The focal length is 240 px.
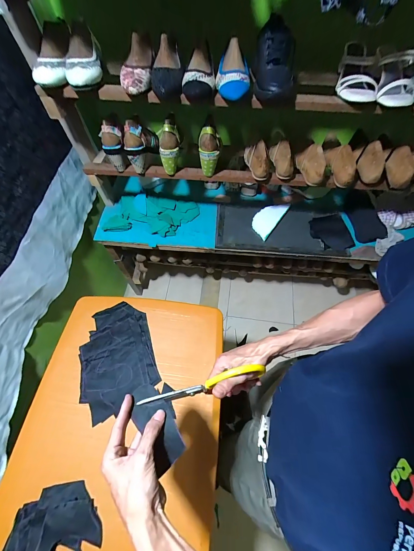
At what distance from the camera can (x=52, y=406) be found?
643mm

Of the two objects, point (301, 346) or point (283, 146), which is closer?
point (301, 346)

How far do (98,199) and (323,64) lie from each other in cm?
96.8

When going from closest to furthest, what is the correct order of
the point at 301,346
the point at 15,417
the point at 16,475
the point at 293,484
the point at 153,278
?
the point at 293,484 < the point at 301,346 < the point at 16,475 < the point at 15,417 < the point at 153,278

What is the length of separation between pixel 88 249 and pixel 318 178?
1.008m

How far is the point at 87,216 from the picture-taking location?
106.3 centimetres

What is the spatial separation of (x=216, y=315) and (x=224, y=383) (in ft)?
1.235

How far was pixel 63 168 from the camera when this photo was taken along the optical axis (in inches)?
35.44

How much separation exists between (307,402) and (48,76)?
0.905 meters

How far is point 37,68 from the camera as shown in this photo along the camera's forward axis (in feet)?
1.953

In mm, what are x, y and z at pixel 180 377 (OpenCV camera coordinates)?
(-72, 277, 657)

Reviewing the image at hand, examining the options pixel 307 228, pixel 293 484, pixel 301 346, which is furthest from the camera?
pixel 307 228

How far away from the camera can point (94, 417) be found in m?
0.620

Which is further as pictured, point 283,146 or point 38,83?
point 283,146

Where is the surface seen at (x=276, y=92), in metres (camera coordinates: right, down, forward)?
(0.175, -0.462, 0.612)

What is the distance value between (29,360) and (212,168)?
35.28 inches

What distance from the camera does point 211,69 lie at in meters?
0.630

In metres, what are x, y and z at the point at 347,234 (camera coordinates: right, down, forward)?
(0.589, -0.173, 1.017)

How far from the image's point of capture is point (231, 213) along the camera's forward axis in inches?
41.96

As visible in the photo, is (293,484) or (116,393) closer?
(293,484)

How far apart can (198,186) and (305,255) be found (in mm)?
581

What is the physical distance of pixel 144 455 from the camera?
1.069 ft

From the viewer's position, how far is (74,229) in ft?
3.170
